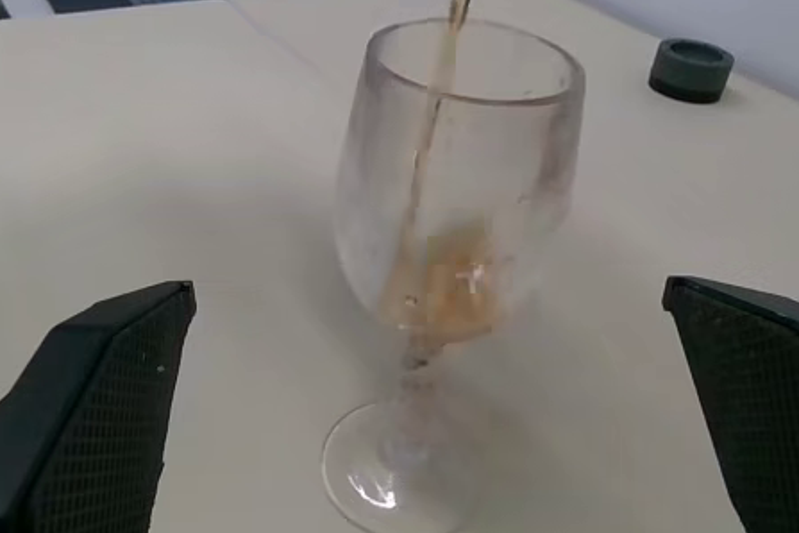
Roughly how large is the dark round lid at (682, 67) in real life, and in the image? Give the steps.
Real size ≈ 6.0 cm
Edges: (657, 59), (726, 82)
Size in the image = √((726 - 657)² + (82 - 59)²) = 73 px
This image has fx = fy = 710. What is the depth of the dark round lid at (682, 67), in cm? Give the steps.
Depth = focal length × real size / size in the image = 710 × 6.0 / 73 = 58.4 cm
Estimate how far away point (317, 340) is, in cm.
33.6
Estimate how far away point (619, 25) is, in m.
0.76
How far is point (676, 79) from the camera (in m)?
0.60
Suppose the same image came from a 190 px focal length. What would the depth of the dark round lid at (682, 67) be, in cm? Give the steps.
Depth = focal length × real size / size in the image = 190 × 6.0 / 73 = 15.6 cm
